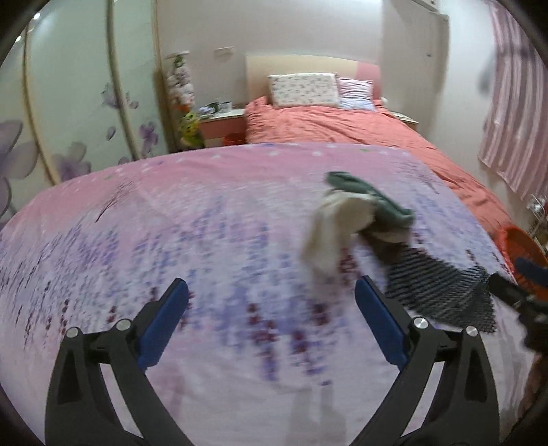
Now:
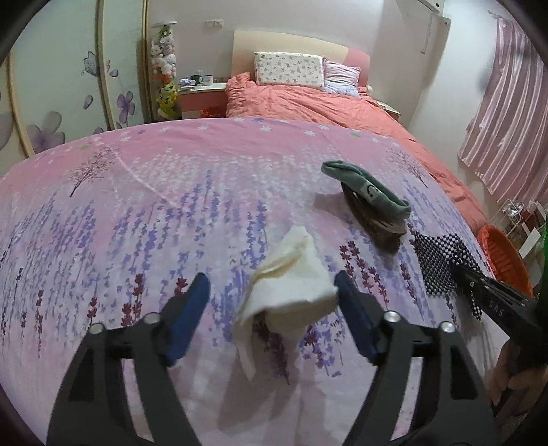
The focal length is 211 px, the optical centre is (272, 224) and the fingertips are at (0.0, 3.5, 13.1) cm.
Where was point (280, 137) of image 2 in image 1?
[288, 160]
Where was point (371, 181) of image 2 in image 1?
[374, 192]
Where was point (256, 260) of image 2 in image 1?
[256, 275]
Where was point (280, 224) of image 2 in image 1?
[281, 242]
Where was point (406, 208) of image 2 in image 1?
[409, 217]
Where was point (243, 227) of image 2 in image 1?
[246, 247]
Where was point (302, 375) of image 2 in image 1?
[291, 382]
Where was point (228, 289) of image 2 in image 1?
[230, 300]
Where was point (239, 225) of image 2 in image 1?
[243, 245]
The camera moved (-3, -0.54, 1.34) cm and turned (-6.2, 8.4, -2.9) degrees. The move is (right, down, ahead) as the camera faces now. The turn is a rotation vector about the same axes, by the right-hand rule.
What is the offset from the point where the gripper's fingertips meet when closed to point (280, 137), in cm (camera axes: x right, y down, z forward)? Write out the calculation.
Same point in image 1: (288, 160)
Lens distortion: small
Corrected for the turn = (288, 160) rotated by (6.2, -8.4, 2.9) degrees = (261, 134)
Parallax in x = 261 - 280 = -19 px
Pixels from centre = 261 - 272 = -11 px
Depth = (focal length × move right - pixels from centre × move ahead) / parallax = (211 × (-3) - (-11) × 1.34) / (-19) = (-633 - (-14.74)) / (-19) = -618.26 / (-19) = 32.5 cm
Right of the camera ≈ 1.3 cm
Down from the camera ≈ -14.2 cm
From the fingertips = (right, down, depth) - fingertips = (1.3, -14.2, 32.5) - (0.0, 3.5, 13.1) = (1.3, -17.7, 19.4) cm
Between the fingers? no
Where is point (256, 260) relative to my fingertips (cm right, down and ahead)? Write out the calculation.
Same point in image 1: (256, 275)
Lens distortion: small
Corrected for the turn = (256, 275) rotated by (6.2, -8.4, 2.9) degrees = (223, 251)
Parallax in x = 223 - 256 = -33 px
Pixels from centre = 223 - 272 = -49 px
Depth = (focal length × move right - pixels from centre × move ahead) / parallax = (211 × (-3) - (-49) × 1.34) / (-33) = (-633 - (-65.66)) / (-33) = -567.34 / (-33) = 17.2 cm
Right of the camera = (x - centre x) × depth / focal length = (256 - 272) × 17.2 / 211 = -1.3 cm
Down from the camera = (y - centre y) × depth / focal length = (260 - 224) × 17.2 / 211 = 2.9 cm
From the fingertips = (right, down, depth) - fingertips = (-1.3, 2.9, 17.2) - (0.0, 3.5, 13.1) = (-1.3, -0.6, 4.1) cm
Between the fingers? no
